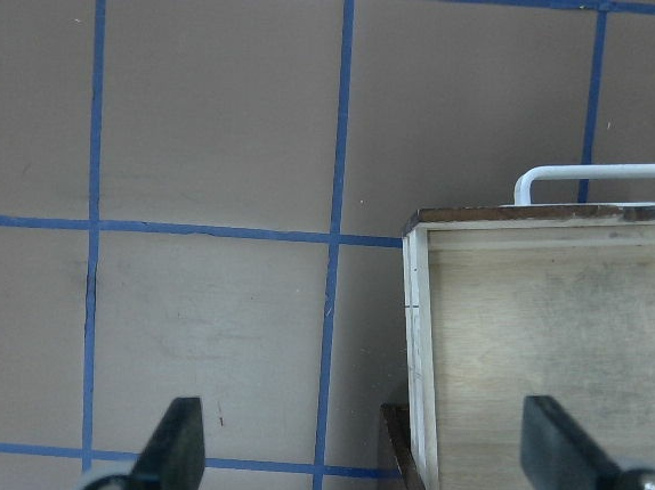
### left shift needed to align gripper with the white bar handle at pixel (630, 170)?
No

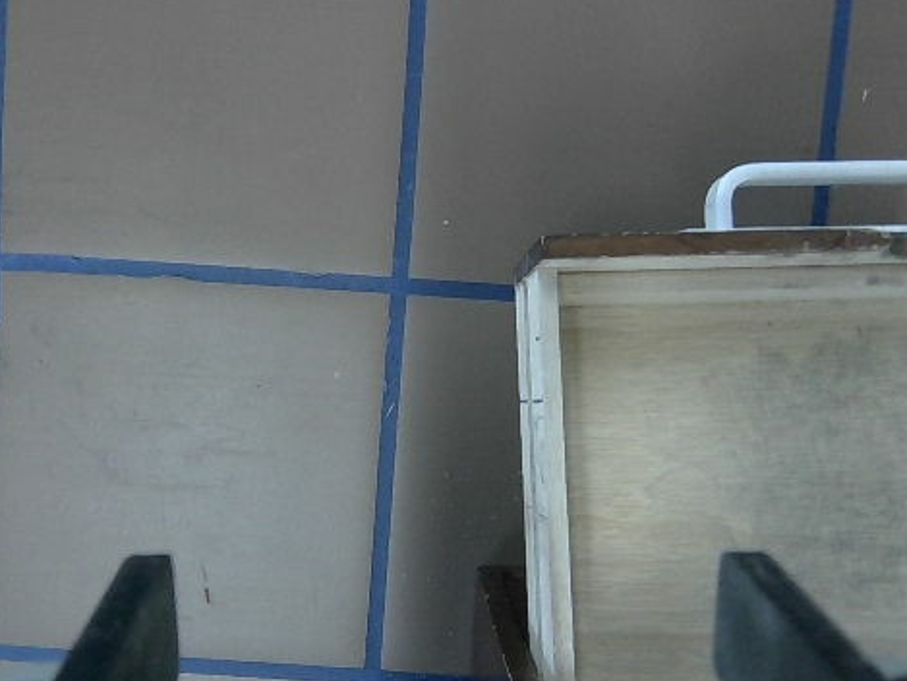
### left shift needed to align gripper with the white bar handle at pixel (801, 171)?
No

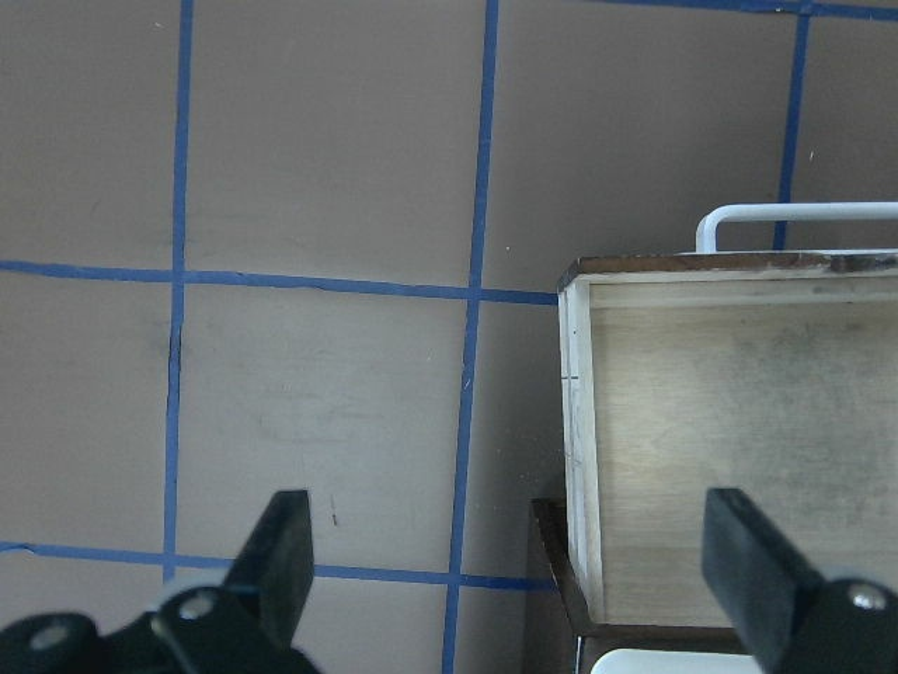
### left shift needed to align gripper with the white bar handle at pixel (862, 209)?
No

